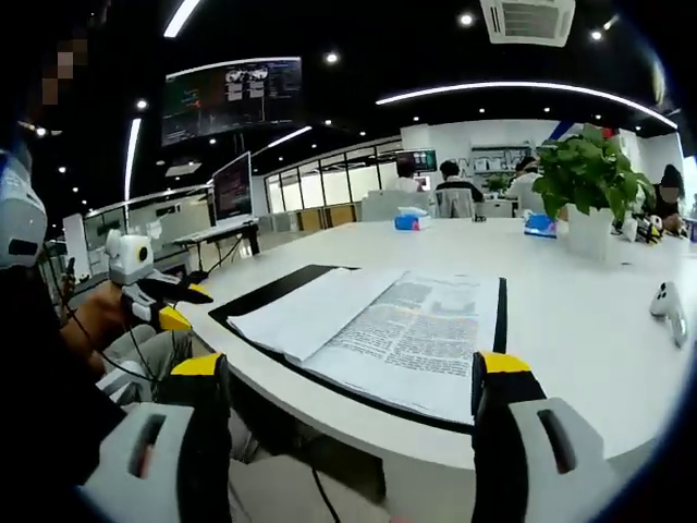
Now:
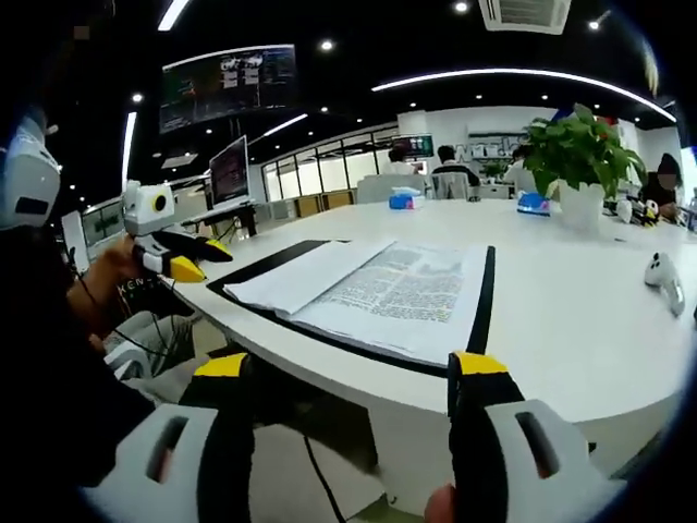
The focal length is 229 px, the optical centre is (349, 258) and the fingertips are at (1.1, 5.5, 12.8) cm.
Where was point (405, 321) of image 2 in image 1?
[422, 374]
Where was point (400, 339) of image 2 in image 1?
[418, 395]
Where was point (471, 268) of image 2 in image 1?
[484, 308]
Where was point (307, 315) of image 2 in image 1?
[319, 363]
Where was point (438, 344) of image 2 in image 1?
[456, 400]
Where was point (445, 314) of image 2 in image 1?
[462, 367]
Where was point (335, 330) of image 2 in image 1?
[351, 383]
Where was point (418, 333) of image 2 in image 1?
[437, 389]
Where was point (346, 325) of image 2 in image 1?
[362, 377]
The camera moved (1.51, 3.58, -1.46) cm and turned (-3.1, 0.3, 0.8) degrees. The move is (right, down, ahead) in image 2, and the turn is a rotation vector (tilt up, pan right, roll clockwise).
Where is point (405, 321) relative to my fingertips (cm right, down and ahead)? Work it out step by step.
In image 1: (422, 374)
Lens distortion: too large to triangulate
Depth ≈ 20.3 cm
Right of the camera ≈ 5.2 cm
Down from the camera ≈ 5.9 cm
Offset = (right, down, depth) − fingertips = (5.2, 5.9, 20.3) − (1.1, 5.5, 12.8) = (4.1, 0.4, 7.5) cm
Between the fingers? no
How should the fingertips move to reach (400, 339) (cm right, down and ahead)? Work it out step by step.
In image 1: (418, 395)
Lens distortion: too large to triangulate
Depth ≈ 18.0 cm
Right of the camera ≈ 4.2 cm
Down from the camera ≈ 6.8 cm
Offset = (right, down, depth) − fingertips = (4.2, 6.8, 18.0) − (1.1, 5.5, 12.8) = (3.1, 1.3, 5.2) cm
Between the fingers? no
